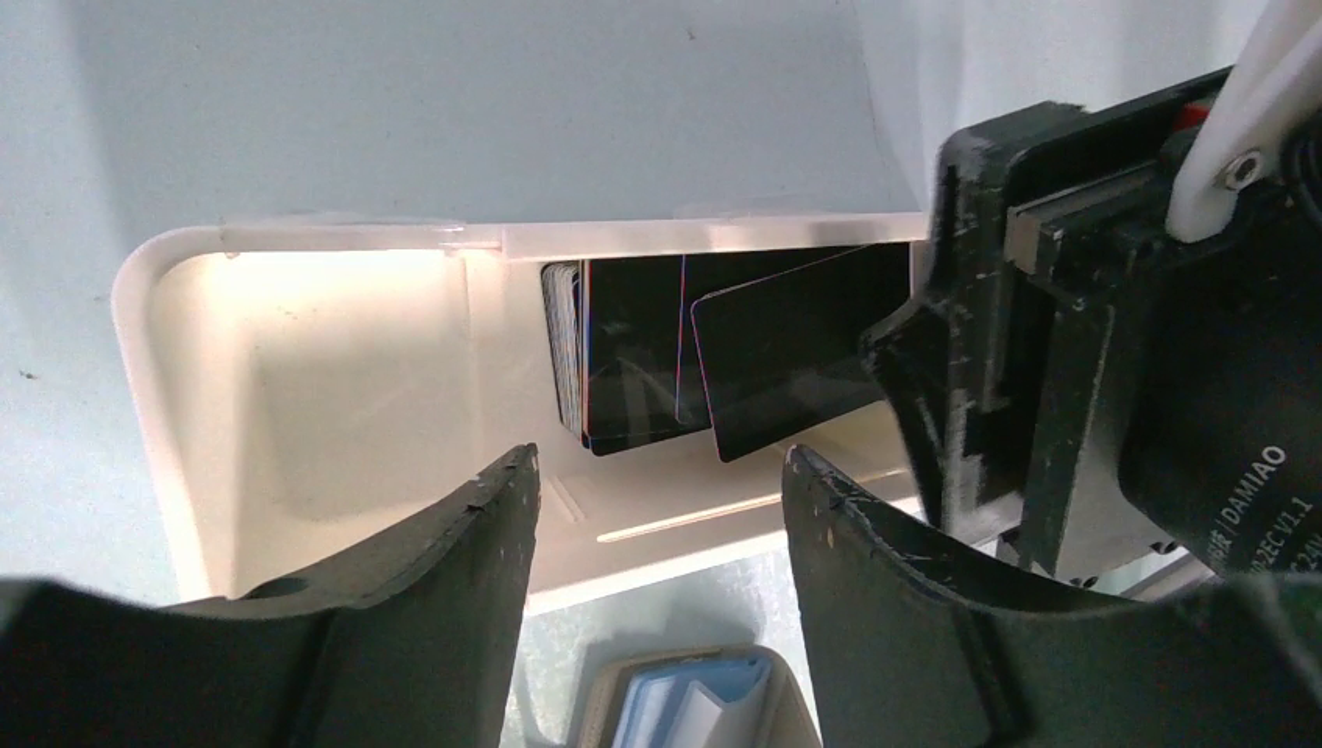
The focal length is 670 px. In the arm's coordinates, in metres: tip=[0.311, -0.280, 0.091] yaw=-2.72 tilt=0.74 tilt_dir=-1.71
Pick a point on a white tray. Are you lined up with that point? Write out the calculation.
White tray: at (312, 405)
Going straight down, the gripper lands at: (586, 403)
Gap right in the image ≈ -0.070 m
Gap up in the image ≈ 0.000 m
Image right, in the arm's axes = (cos(yaw), sin(yaw)) = (cos(-2.72), sin(-2.72)) = (-0.912, -0.409)
Image up, in the arm's axes = (-sin(yaw), cos(yaw)) = (0.409, -0.912)
Move = gap right * image right + gap up * image up = -0.070 * (-0.912, -0.409) + 0.000 * (0.409, -0.912) = (0.064, 0.029) m
Target = tip + move = (0.311, -0.280) + (0.064, 0.029) = (0.375, -0.251) m
Length of the move = sqrt(0.064^2 + 0.029^2) = 0.070 m
Lined up (within 0.02 m)? 0.070 >= 0.02, so no
